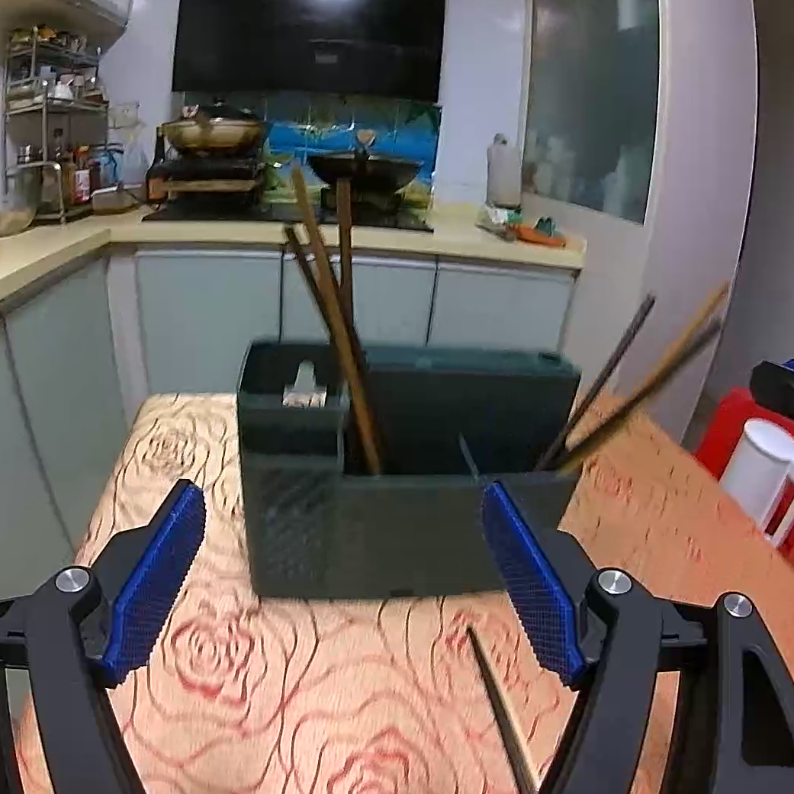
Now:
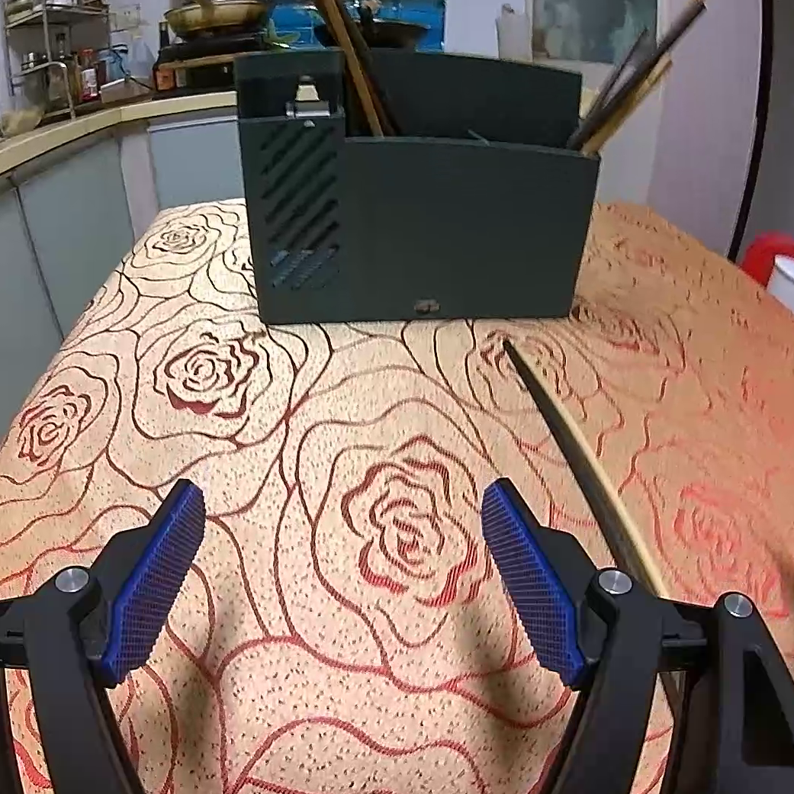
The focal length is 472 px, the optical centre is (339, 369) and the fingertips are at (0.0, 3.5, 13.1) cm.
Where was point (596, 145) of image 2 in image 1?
[579, 463]
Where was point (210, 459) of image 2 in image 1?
[222, 743]
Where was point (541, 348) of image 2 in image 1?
[499, 630]
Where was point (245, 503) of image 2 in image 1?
[254, 783]
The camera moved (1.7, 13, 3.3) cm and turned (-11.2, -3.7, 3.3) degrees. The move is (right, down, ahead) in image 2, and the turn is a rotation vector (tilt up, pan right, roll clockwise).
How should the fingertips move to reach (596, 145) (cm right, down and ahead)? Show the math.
Match in image 1: (579, 463)
Lens distortion: too large to triangulate
Depth ~ 22.6 cm
Right of the camera ~ 15.3 cm
Down from the camera ~ -13.3 cm
Offset = (right, down, depth) - fingertips = (15.3, -13.3, 22.6) - (0.0, 3.5, 13.1) = (15.3, -16.8, 9.5) cm
Would closing now pinch that exact spot? no
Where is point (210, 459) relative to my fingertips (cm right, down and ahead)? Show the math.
Match in image 1: (222, 743)
Lens distortion: too large to triangulate
Depth ~ 20.4 cm
Right of the camera ~ -5.8 cm
Down from the camera ~ 4.0 cm
Offset = (right, down, depth) - fingertips = (-5.8, 4.0, 20.4) - (0.0, 3.5, 13.1) = (-5.8, 0.5, 7.3) cm
Would closing now pinch that exact spot? no
